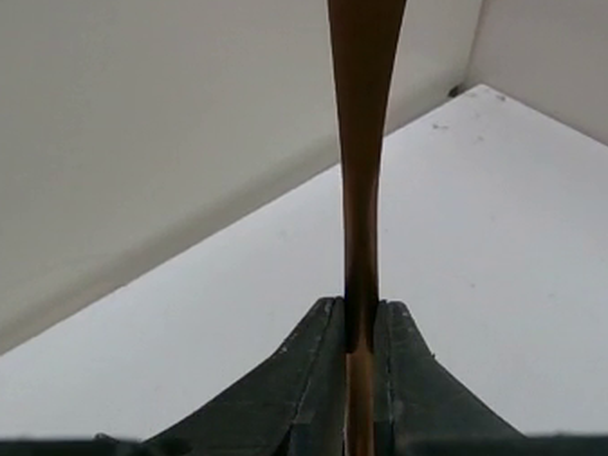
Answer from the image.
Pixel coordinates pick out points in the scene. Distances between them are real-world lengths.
> Based on this photo, what's the distance between the spot at pixel x=453, y=26 and the spot at pixel x=195, y=166? Roughly is fine.
327 millimetres.
> Depth of the spot at pixel x=372, y=123 from the viewer? Roughly is fine.
114 millimetres.
> Which has more distance from the camera: the spot at pixel x=217, y=319 or the spot at pixel x=453, y=26?
The spot at pixel x=453, y=26.
> How far from the camera would you say the spot at pixel x=18, y=91 is? Roughly is fine.
383 millimetres.
> Is the camera closer to the spot at pixel x=116, y=82 than to the spot at pixel x=195, y=166? (Y/N)
Y.
> The spot at pixel x=201, y=339 is less than 300 millimetres from camera, true? (Y/N)
N.
> The spot at pixel x=116, y=82 from the spot at pixel x=372, y=123, distance? Roughly is fine.
339 millimetres.
